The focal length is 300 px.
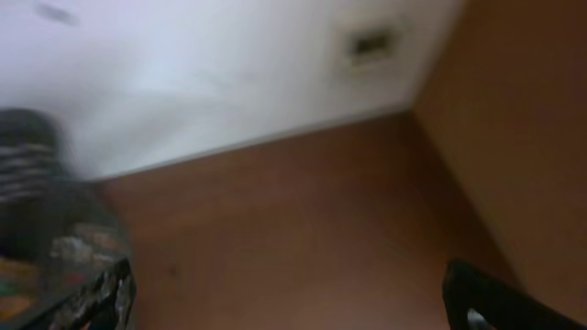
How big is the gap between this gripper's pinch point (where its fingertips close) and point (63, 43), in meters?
0.407

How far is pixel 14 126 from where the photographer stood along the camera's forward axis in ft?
1.155

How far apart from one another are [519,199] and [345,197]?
0.952ft

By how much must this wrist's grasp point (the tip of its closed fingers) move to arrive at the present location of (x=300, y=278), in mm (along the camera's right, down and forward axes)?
(17, 162, 418)

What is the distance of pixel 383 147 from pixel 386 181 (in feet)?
0.271

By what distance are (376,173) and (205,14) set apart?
1.408 ft

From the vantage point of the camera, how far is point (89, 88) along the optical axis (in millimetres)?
411

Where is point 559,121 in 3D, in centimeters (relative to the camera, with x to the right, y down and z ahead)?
(36.6, -5.9, 40.2)

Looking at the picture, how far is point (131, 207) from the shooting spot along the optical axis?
0.564 meters

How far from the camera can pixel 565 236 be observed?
0.433m

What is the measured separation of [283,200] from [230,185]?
0.360 ft

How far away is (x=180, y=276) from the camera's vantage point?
508mm

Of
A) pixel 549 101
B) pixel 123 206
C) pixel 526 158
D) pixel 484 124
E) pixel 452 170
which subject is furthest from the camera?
pixel 452 170

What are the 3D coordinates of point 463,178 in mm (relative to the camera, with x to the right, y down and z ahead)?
(349, 28, 598)

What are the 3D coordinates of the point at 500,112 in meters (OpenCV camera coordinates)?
(0.344, -0.085, 0.484)

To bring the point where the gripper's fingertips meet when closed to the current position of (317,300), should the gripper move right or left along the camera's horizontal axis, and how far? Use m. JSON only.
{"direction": "right", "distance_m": 0.045}

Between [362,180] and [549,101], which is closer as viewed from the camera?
[549,101]

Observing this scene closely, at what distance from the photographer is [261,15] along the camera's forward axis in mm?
400

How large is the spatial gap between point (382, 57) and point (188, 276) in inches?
20.28

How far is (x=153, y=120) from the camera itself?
1.650 ft

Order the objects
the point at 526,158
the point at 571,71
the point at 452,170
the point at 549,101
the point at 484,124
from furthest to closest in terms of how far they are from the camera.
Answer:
1. the point at 452,170
2. the point at 484,124
3. the point at 526,158
4. the point at 549,101
5. the point at 571,71

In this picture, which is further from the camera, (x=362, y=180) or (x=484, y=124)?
(x=362, y=180)

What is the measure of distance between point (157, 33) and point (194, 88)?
0.109 meters

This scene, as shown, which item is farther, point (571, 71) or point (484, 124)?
point (484, 124)

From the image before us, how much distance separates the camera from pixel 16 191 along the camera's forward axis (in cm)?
41.1

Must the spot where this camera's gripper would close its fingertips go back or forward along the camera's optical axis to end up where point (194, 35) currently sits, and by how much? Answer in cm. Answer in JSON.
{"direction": "forward", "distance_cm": 30.0}

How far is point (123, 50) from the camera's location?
14.92 inches
